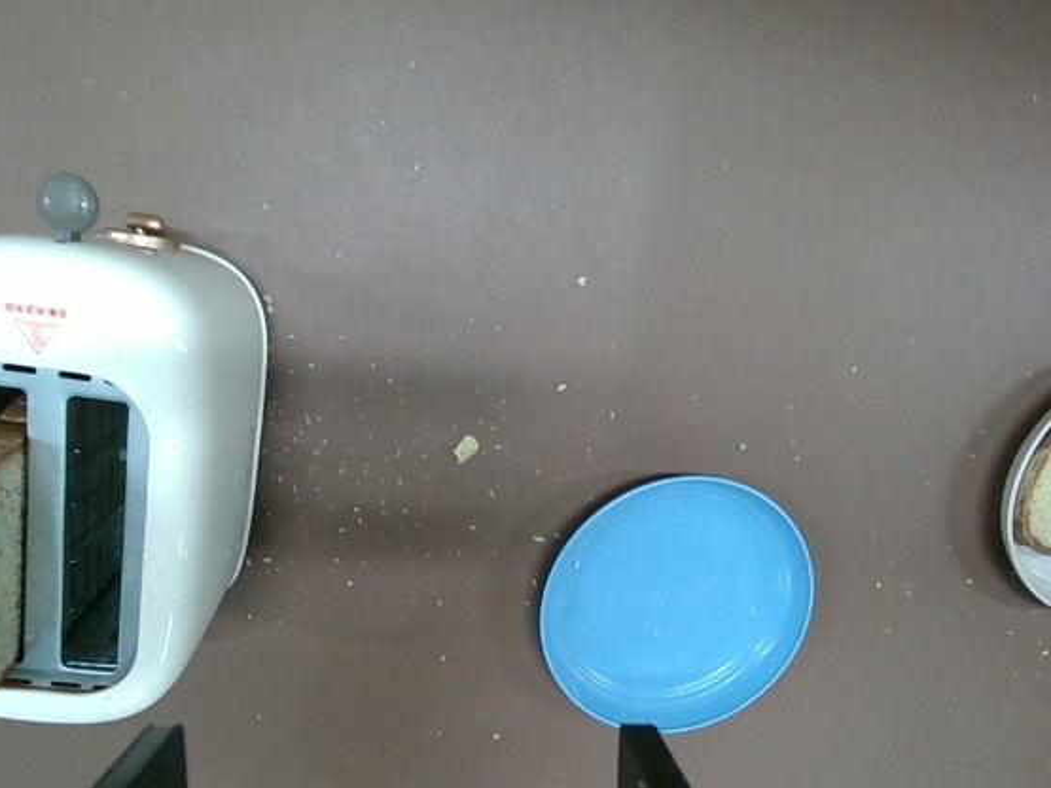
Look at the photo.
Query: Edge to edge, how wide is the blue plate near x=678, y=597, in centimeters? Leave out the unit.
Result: 19.5
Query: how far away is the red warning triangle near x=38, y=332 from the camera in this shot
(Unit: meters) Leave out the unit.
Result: 0.294
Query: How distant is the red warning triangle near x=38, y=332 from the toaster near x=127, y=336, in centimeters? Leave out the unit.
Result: 3.4
